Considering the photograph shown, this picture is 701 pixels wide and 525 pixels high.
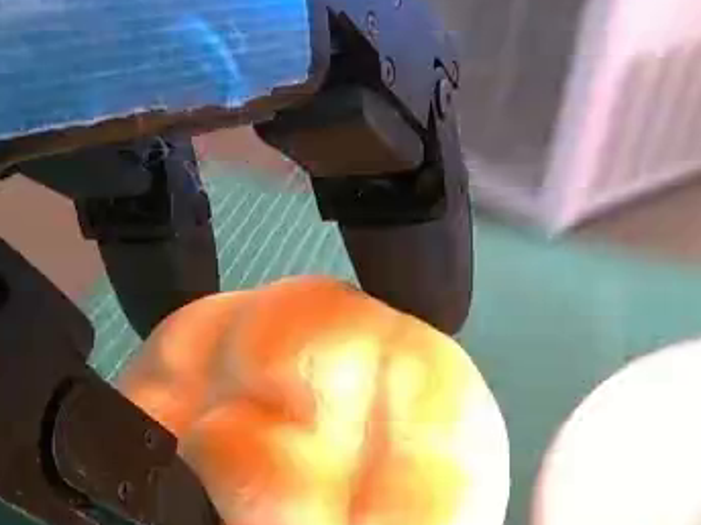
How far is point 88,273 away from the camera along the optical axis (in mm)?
426

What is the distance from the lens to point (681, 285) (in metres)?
0.474

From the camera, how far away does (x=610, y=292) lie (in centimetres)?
46.3

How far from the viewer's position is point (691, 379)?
0.917 ft

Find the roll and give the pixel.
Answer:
(327, 503)

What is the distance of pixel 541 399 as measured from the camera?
1.268ft

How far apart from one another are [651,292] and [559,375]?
0.101m

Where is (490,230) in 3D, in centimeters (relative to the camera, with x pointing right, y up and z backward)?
(8.6, 2.0, -50.1)

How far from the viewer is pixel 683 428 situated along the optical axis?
0.935 ft

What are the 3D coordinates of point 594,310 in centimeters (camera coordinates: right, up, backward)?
(13.3, -2.6, -44.7)

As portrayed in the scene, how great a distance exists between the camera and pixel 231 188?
51.6 cm

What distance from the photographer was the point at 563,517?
23.8 cm
